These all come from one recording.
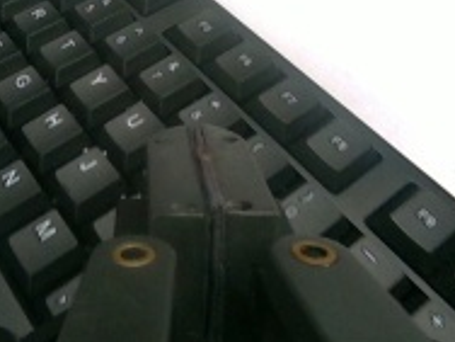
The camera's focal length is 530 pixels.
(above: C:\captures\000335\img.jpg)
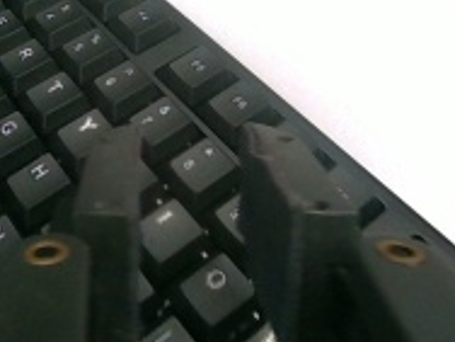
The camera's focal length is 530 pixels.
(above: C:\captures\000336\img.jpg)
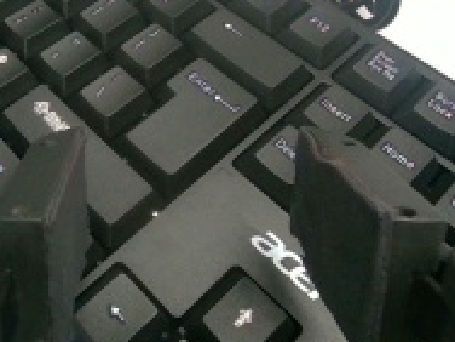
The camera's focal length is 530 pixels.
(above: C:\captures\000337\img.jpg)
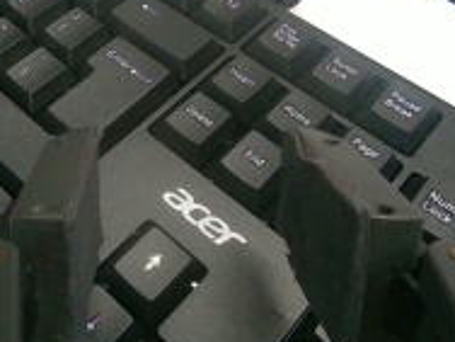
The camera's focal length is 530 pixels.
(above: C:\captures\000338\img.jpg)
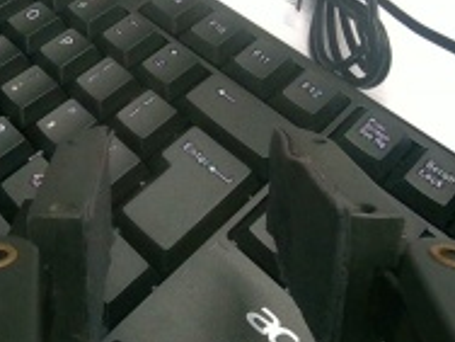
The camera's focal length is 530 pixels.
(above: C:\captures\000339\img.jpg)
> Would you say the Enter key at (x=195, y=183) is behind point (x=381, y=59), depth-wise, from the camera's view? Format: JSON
{"estimate": false}
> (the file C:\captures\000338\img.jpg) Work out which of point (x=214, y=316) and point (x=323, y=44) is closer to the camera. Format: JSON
{"estimate": "point (x=214, y=316)"}
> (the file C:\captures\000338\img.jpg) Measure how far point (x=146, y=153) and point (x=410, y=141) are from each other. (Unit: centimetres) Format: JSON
{"estimate_cm": 7.0}
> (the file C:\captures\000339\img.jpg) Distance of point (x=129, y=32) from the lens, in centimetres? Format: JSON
{"estimate_cm": 16.7}
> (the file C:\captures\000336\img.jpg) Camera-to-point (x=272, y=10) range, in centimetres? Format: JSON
{"estimate_cm": 21.0}
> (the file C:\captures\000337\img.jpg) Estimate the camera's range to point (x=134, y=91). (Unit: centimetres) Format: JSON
{"estimate_cm": 13.9}
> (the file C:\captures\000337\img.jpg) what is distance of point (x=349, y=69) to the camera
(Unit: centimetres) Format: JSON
{"estimate_cm": 15.1}
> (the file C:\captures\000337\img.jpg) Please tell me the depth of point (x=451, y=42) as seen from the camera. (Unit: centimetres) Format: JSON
{"estimate_cm": 19.3}
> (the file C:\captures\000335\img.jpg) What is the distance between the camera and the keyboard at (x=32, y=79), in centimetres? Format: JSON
{"estimate_cm": 15.1}
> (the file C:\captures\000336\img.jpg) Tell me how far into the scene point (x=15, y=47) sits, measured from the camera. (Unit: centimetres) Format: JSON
{"estimate_cm": 16.6}
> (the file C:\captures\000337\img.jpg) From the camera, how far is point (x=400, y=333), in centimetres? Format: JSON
{"estimate_cm": 7.8}
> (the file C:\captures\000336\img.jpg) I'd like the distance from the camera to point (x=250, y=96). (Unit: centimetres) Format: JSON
{"estimate_cm": 15.7}
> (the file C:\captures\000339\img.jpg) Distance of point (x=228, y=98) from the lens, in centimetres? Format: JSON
{"estimate_cm": 15.7}
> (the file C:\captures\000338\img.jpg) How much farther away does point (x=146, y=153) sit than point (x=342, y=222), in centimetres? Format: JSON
{"estimate_cm": 5.9}
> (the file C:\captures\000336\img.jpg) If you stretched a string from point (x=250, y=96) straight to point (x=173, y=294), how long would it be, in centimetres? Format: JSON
{"estimate_cm": 6.3}
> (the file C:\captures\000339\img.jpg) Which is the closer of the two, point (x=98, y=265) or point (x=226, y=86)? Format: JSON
{"estimate": "point (x=98, y=265)"}
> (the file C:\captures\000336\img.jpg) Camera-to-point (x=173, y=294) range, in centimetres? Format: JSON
{"estimate_cm": 12.6}
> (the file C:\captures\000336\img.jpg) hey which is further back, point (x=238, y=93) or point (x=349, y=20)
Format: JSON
{"estimate": "point (x=349, y=20)"}
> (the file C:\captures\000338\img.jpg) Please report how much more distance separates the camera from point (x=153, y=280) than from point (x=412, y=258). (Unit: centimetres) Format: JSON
{"estimate_cm": 4.1}
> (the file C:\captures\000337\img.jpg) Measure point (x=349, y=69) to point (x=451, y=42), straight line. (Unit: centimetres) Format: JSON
{"estimate_cm": 6.3}
